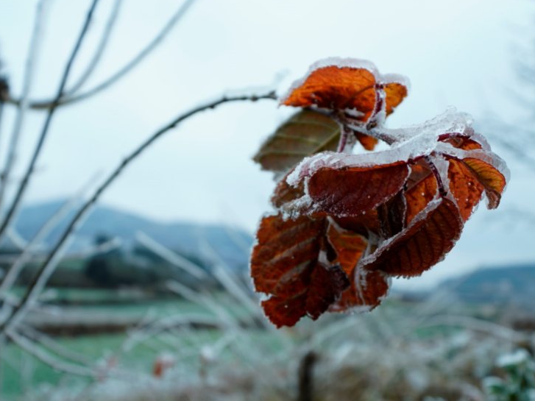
Q: Tell me the width of the brown leaf at (x=294, y=269) in the real world.
A: Approximately 0.041m.
Q: The brown leaf at (x=294, y=269) is how far from the camera?
A: Maybe 0.241m.
Q: How far does the green leaf at (x=298, y=141) sit from the brown leaf at (x=294, y=269)?
A: Roughly 0.059m.
Q: Estimate how far from the lens the green leaf at (x=298, y=141) is.
A: 0.265m.
